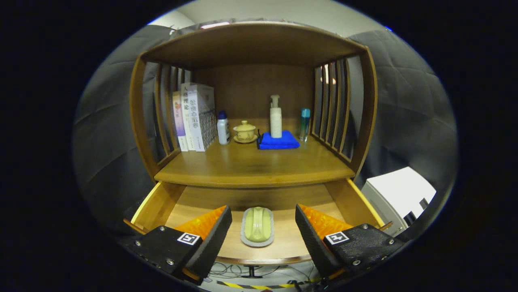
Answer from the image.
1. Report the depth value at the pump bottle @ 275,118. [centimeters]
47.1 cm.
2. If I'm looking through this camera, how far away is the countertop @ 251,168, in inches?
12.8 in.
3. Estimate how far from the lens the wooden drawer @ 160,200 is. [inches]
9.7 in.
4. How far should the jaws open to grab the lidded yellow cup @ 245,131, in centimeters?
7.9 cm.
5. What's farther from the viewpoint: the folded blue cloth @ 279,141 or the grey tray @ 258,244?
The folded blue cloth.
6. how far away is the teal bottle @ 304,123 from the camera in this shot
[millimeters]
476 mm.
